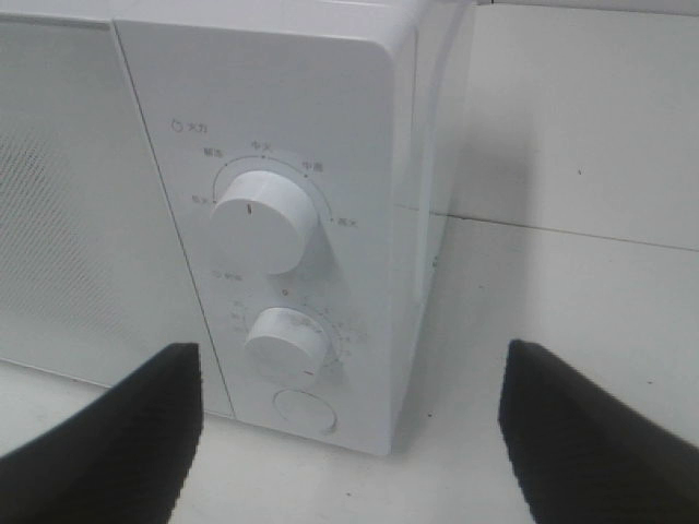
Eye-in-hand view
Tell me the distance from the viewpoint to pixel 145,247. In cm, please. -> 24.8 centimetres
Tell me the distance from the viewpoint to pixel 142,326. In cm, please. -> 29.1 centimetres
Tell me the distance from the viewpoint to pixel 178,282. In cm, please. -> 25.7 centimetres
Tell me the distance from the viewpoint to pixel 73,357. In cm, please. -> 33.6 centimetres
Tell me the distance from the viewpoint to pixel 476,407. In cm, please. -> 34.7 centimetres
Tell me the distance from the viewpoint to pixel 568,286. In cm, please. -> 42.5 centimetres
